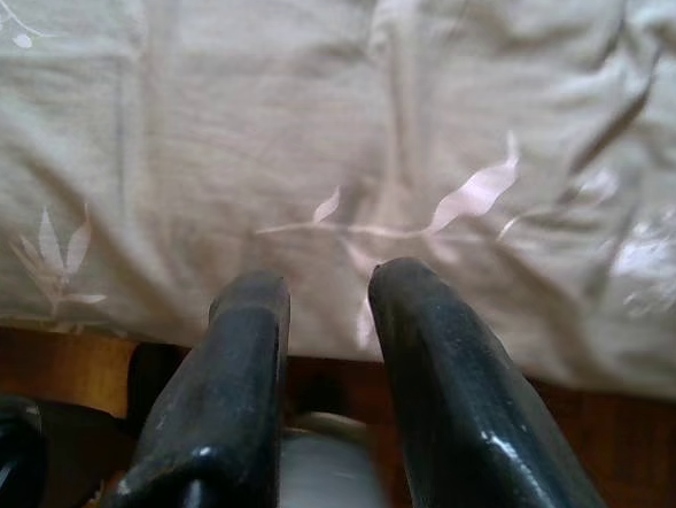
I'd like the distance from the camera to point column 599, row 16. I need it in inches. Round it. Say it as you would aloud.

ten inches

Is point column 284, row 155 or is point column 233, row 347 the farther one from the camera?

point column 284, row 155

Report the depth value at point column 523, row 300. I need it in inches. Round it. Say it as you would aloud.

ten inches

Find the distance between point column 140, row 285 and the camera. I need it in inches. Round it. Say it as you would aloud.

ten inches

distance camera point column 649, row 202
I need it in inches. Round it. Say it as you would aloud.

ten inches

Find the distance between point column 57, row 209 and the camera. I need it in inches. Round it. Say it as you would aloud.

nine inches

